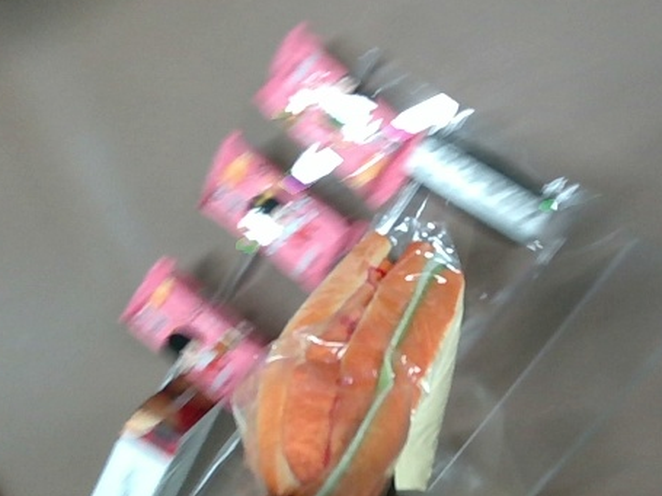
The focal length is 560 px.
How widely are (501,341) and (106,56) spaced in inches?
15.64

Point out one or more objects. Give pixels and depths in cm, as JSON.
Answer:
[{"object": "sandwich", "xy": [363, 373], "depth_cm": 13.6}]

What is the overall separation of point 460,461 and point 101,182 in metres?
0.387

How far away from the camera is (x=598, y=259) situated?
0.397m

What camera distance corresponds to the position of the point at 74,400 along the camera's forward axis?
54.6 cm

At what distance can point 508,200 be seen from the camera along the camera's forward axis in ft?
0.899

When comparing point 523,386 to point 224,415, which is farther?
point 224,415

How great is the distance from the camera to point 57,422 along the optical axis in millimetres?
555

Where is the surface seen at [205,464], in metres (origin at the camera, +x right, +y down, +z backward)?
(-0.109, 0.190, -0.493)

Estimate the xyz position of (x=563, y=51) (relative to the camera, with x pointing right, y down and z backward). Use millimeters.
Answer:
(165, -139, -386)

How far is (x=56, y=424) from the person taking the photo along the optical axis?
556 mm

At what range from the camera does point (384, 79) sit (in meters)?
0.425

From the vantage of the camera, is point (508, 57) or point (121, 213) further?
point (121, 213)

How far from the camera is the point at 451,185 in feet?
0.921

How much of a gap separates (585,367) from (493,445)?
98mm

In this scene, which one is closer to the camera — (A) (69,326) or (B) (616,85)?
(B) (616,85)

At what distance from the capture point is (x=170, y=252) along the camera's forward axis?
0.495 meters

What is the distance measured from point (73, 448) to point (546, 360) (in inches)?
17.70
